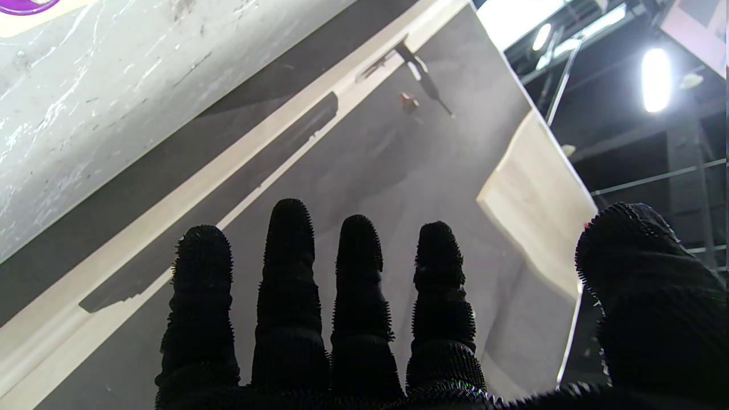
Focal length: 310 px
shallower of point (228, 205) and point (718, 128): Point (228, 205).
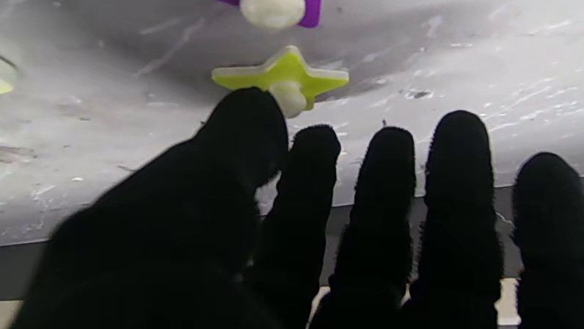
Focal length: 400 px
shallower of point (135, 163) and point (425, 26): Point (425, 26).
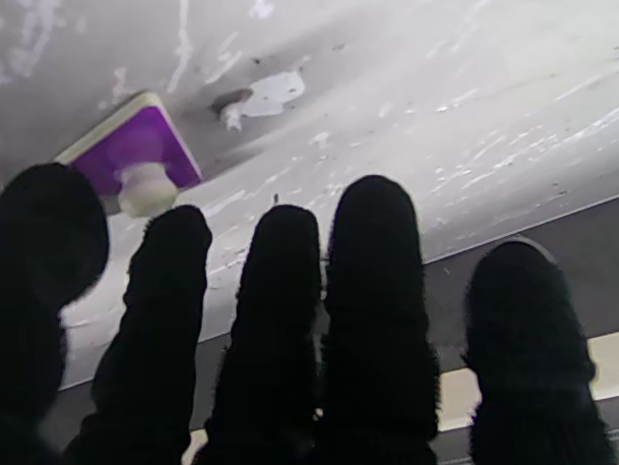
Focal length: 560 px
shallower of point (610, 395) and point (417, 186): Point (417, 186).
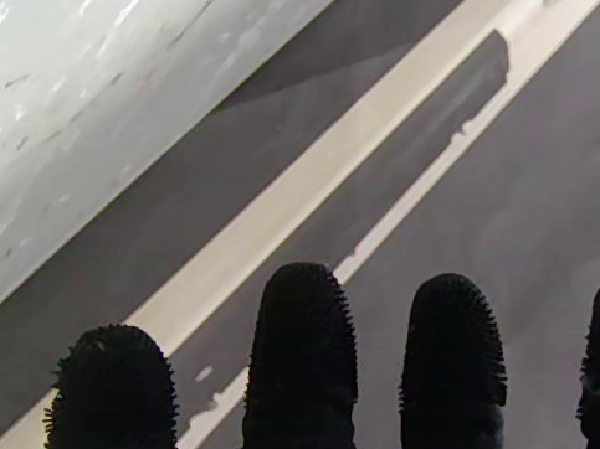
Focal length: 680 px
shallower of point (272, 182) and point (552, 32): Point (272, 182).
